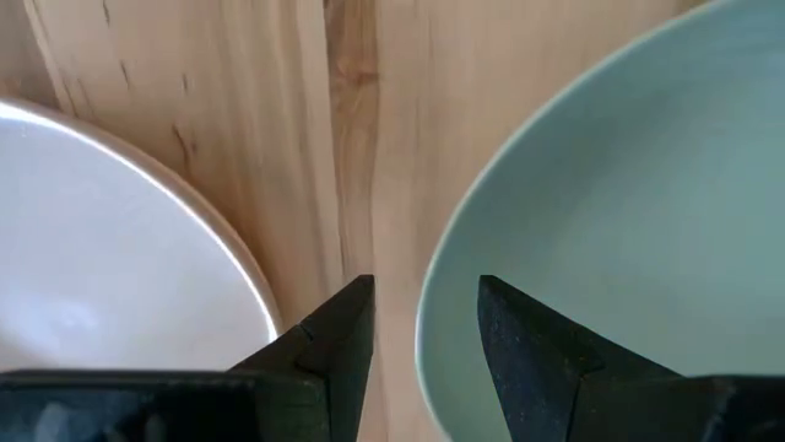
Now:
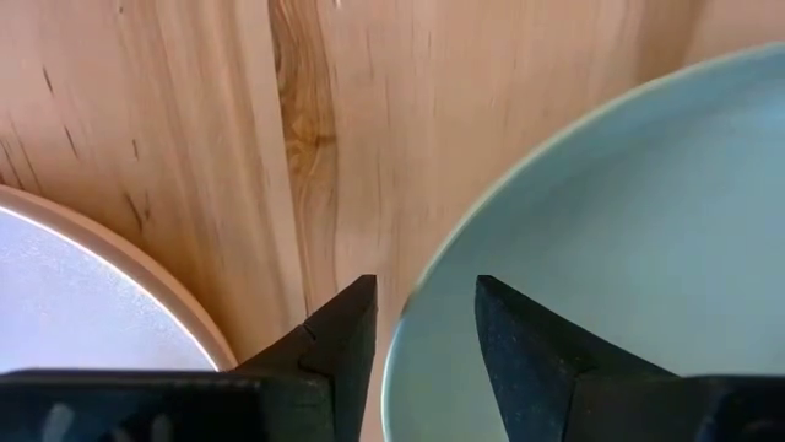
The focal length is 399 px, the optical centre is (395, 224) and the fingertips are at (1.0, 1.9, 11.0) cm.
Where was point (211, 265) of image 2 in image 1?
[253, 202]
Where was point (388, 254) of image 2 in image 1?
[422, 199]
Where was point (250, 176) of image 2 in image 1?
[294, 113]
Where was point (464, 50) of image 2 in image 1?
out of view
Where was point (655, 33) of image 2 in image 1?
out of view
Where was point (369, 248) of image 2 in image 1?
[404, 191]
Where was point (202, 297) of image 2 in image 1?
[245, 233]
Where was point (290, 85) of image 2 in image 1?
[337, 19]
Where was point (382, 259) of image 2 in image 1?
[416, 203]
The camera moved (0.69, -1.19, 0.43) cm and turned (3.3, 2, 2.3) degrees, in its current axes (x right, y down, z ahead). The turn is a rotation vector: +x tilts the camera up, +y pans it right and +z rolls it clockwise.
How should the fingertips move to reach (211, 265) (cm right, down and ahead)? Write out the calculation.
In image 1: (253, 202)
Lens distortion: small
Corrected for the turn = (253, 202) rotated by (-3.3, -2, -2.3) degrees = (237, 231)
Shift in y = 231 - 265 = -34 px
Pixels from centre = 231 - 224 = 7 px
Depth = (focal length * move down - pixels from centre * move ahead) / shift = (399 * (-1.19) - 7 * 0.43) / (-34) = (-474.81 - 3.01) / (-34) = -477.82 / (-34) = 14.1 cm
Right of the camera = (x - centre x) * depth / focal length = (211 - 395) * 14.1 / 399 = -6.5 cm
Down from the camera = (y - centre y) * depth / focal length = (265 - 224) * 14.1 / 399 = 1.4 cm
Offset = (right, down, depth) - fingertips = (-6.5, 1.4, 14.1) - (1.0, 1.9, 11.0) = (-7.5, -0.5, 3.1) cm
Would closing now pinch that exact spot? no
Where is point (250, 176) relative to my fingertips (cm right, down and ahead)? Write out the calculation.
In image 1: (294, 113)
Lens distortion: small
Corrected for the turn = (294, 113) rotated by (-3.3, -2, -2.3) degrees = (277, 141)
Shift in y = 141 - 176 = -35 px
Pixels from centre = 141 - 224 = -83 px
Depth = (focal length * move down - pixels from centre * move ahead) / shift = (399 * (-1.19) - (-83) * 0.43) / (-35) = (-474.81 - (-35.69)) / (-35) = -439.12 / (-35) = 12.5 cm
Right of the camera = (x - centre x) * depth / focal length = (250 - 395) * 12.5 / 399 = -4.5 cm
Down from the camera = (y - centre y) * depth / focal length = (176 - 224) * 12.5 / 399 = -1.5 cm
Offset = (right, down, depth) - fingertips = (-4.5, -1.5, 12.5) - (1.0, 1.9, 11.0) = (-5.5, -3.4, 1.5) cm
Would closing now pinch that exact spot? no
